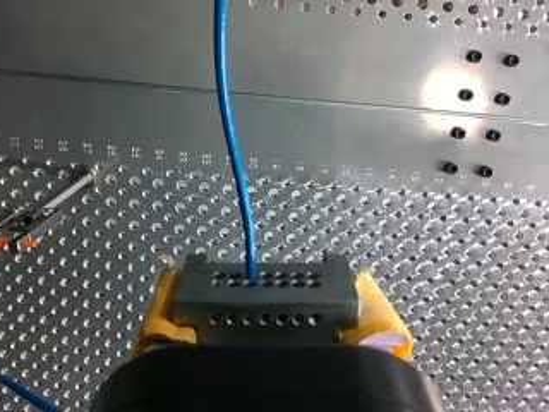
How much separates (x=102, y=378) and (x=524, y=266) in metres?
0.409

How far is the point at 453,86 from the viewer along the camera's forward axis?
427mm

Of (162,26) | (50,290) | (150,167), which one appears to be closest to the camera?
(162,26)

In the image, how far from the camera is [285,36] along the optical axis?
41.2 cm

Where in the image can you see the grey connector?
(266, 301)

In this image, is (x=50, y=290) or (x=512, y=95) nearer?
(x=512, y=95)

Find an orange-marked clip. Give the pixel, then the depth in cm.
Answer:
(21, 232), 29.8 cm

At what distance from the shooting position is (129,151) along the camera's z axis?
0.433m

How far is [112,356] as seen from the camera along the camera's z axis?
48.7 cm

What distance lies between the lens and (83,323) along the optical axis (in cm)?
47.7

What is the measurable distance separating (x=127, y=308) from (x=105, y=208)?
98 mm

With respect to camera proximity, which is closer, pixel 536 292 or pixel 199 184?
pixel 199 184

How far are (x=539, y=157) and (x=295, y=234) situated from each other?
0.215 metres

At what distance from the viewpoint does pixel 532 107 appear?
43.5cm

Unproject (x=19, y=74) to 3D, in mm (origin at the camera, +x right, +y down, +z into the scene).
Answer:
(-205, -106, 415)

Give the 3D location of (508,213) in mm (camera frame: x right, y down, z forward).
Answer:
(204, 7, 460)

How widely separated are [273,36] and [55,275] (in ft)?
0.928

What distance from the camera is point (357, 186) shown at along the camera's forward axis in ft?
1.474

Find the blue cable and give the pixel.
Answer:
(232, 129)

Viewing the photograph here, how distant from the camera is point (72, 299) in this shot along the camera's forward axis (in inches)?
18.47
